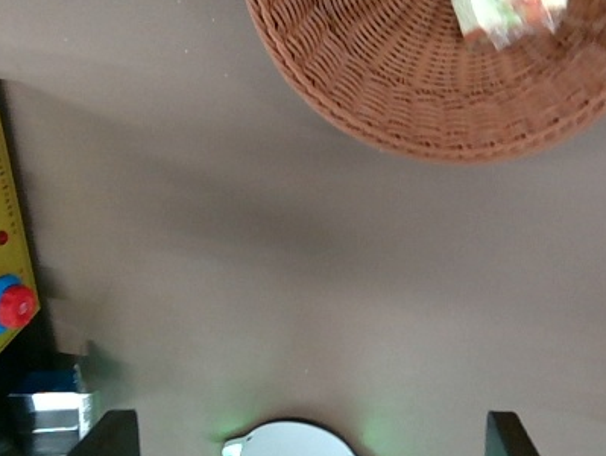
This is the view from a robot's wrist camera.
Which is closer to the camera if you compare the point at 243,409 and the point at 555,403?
The point at 555,403.
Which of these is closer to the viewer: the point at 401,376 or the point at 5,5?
The point at 5,5.
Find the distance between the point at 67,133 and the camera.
Approximately 55.9 cm.
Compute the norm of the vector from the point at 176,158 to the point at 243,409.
Approximately 32.8 cm.
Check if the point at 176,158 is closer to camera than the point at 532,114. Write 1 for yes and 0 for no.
0
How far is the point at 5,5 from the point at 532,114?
Approximately 43.1 cm.
